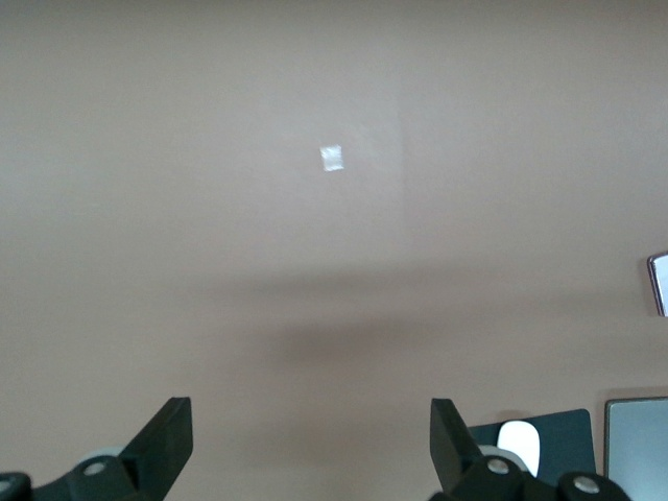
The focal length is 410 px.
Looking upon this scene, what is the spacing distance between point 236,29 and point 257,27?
2.6 cm

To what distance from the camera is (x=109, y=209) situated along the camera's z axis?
1.786 feet

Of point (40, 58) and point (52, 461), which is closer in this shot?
point (40, 58)

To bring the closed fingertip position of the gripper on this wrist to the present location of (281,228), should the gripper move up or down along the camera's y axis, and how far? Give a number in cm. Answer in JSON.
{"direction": "up", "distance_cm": 9.8}

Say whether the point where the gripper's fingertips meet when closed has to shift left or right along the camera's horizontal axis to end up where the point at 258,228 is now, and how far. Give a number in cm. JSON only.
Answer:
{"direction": "left", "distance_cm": 9.6}

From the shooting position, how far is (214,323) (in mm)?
567

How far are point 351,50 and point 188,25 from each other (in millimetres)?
207

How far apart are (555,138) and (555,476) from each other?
18.64 inches

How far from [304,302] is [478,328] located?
24.4 centimetres

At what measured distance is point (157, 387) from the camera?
58.5 cm

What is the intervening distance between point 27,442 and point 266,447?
1.182 feet

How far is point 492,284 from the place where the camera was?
55.0 centimetres

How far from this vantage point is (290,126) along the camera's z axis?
1.713ft

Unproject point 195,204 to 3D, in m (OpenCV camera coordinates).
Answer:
(-0.190, -0.068, 0.541)

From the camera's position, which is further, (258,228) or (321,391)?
(321,391)

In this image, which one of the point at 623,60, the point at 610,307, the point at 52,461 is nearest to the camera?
the point at 623,60

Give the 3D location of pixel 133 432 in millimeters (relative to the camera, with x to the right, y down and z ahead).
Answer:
(-303, 264, 595)

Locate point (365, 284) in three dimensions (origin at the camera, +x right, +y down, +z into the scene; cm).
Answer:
(3.9, 4.0, 55.4)

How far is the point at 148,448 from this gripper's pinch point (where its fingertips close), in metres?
0.065

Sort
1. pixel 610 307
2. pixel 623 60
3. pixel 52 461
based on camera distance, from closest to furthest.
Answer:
pixel 623 60 < pixel 610 307 < pixel 52 461

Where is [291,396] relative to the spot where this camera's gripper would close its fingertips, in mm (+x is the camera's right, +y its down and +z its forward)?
(-55, 141, 418)

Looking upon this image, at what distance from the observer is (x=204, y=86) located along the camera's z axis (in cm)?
51.6

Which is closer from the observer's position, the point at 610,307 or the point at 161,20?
the point at 161,20

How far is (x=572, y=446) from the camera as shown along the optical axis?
0.571 m

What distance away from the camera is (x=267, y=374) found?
0.578 m

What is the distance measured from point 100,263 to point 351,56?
43.6 cm

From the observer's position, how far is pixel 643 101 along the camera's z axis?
0.507 metres
